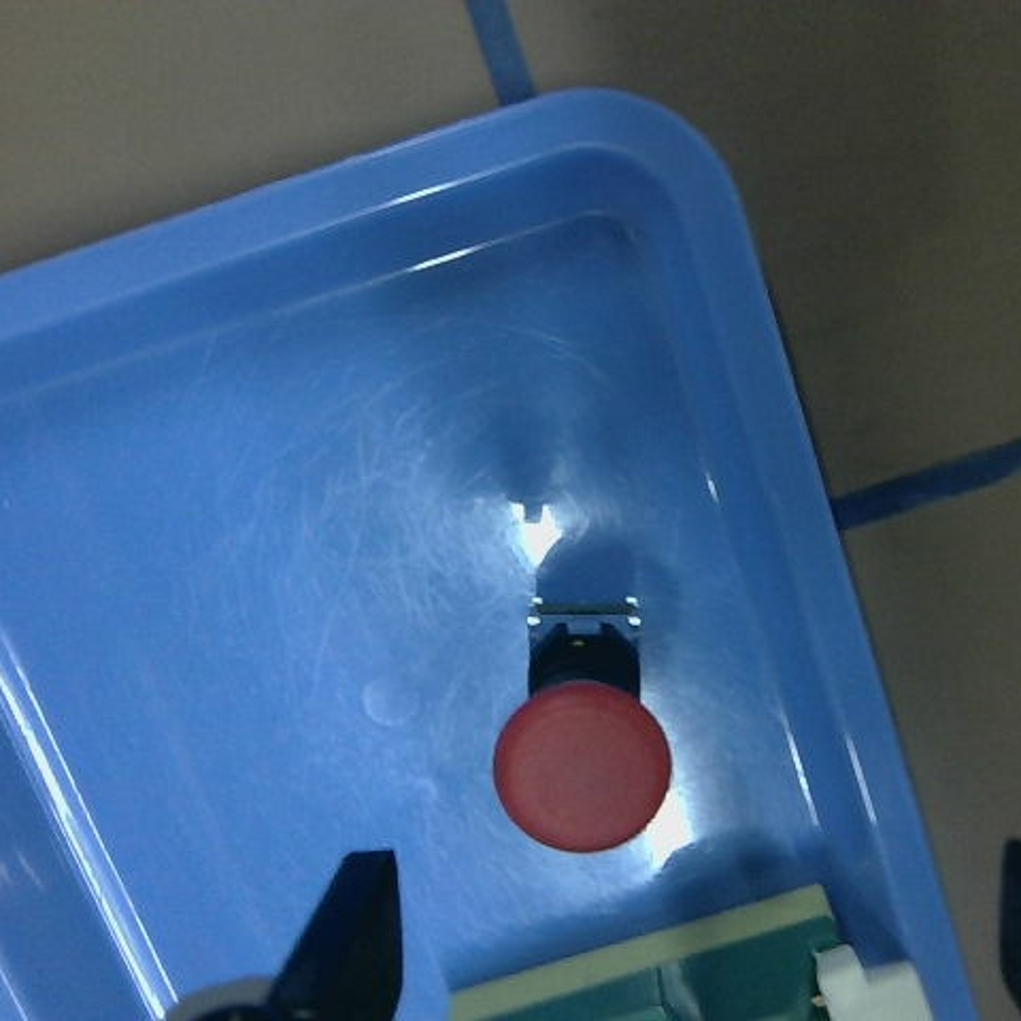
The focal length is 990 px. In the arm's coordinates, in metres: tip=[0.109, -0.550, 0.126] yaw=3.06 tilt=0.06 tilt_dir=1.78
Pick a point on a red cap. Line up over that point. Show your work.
Red cap: pixel (583, 760)
Where the gripper would land: (671, 738)
Gap right in the image ≈ -0.019 m
Gap up in the image ≈ -0.003 m
Image right, in the arm's axes = (cos(yaw), sin(yaw)) = (cos(3.06), sin(3.06)) = (-0.997, 0.082)
Image up, in the arm's axes = (-sin(yaw), cos(yaw)) = (-0.082, -0.997)
Move = gap right · image right + gap up · image up = -0.019 · (-0.997, 0.082) + (-0.003) · (-0.082, -0.997) = (0.019, 0.001) m
New position = tip + move = (0.109, -0.550) + (0.019, 0.001) = (0.128, -0.549) m
Length of the move = √(0.019² + 0.001²) = 0.019 m
Lined up before the move (within 0.02 m)? 0.019 < 0.02, so yes
